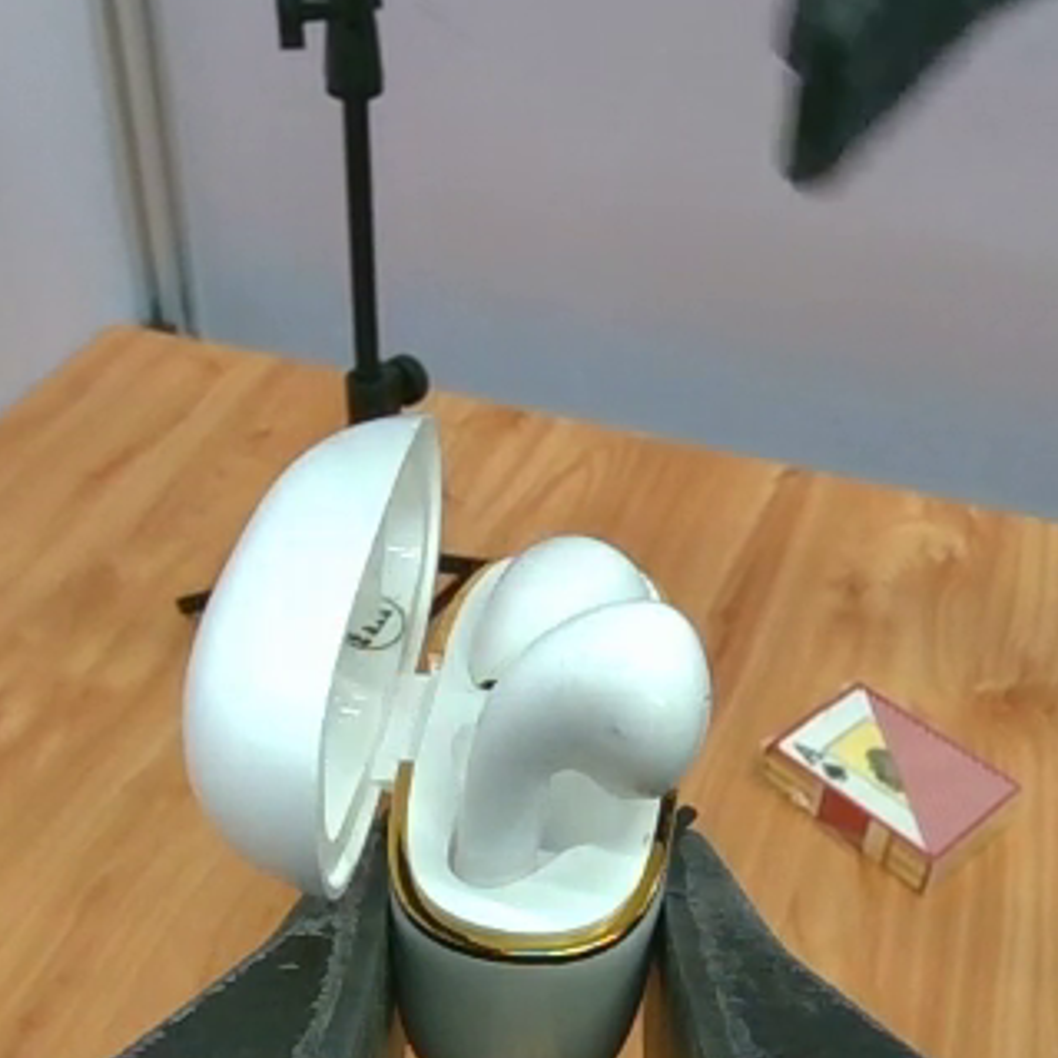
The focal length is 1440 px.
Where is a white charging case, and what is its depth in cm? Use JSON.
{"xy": [320, 721], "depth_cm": 10.3}
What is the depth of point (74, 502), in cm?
77.9
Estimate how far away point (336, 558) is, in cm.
11.1
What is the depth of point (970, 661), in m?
0.704
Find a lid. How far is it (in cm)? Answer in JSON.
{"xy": [320, 605], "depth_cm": 10.8}
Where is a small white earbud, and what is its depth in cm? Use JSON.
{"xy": [605, 701], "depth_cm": 10.1}
